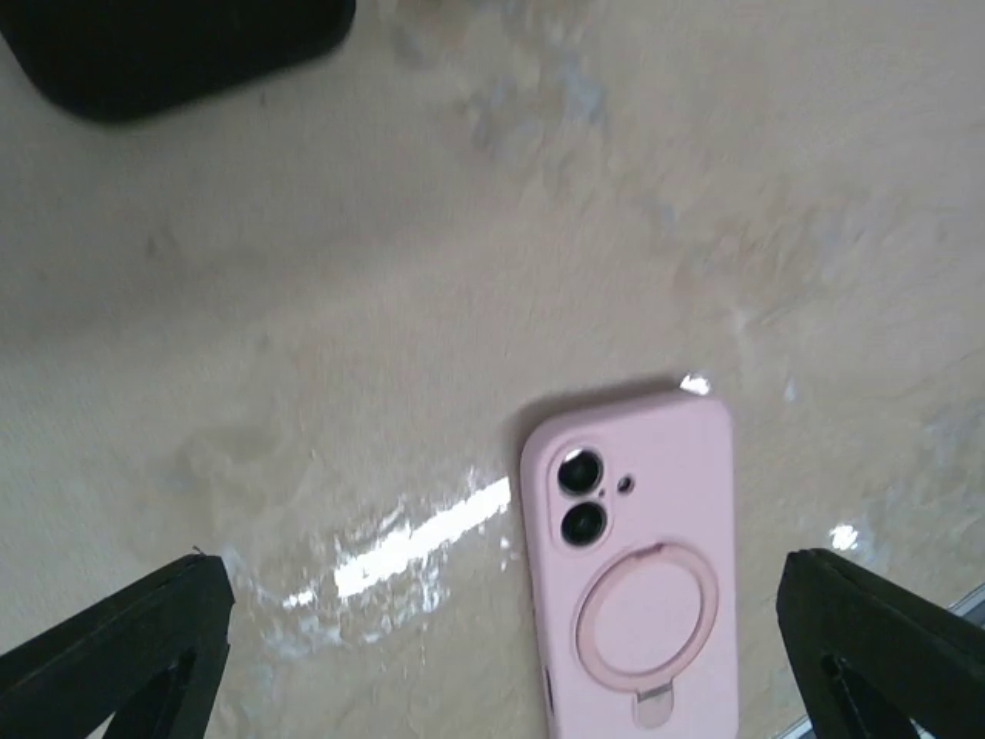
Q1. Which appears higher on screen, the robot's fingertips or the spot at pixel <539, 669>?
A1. In the image, the robot's fingertips appear higher than the spot at pixel <539, 669>.

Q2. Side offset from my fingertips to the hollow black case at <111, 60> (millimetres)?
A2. I'd say 90 mm to the left.

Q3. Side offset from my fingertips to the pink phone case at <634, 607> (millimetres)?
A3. I'd say 46 mm to the right.

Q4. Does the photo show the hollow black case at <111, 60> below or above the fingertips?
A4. The hollow black case at <111, 60> appears above the fingertips in the photo.

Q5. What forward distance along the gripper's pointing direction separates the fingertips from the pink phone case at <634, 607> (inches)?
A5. That'd be 3.2 in.

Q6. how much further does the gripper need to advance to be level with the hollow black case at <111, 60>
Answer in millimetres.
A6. Around 82 mm to go.

